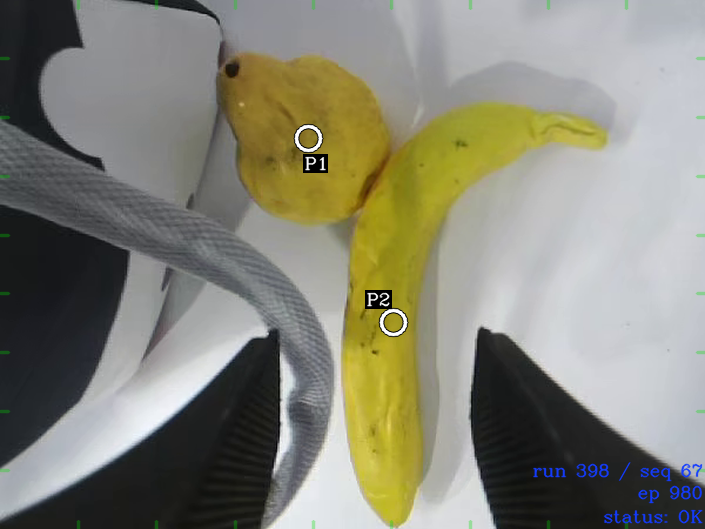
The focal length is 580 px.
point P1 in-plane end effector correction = 2cm to the left, 2cm up
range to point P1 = 23cm
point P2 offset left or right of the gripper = 1cm to the right
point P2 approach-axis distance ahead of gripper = 11cm
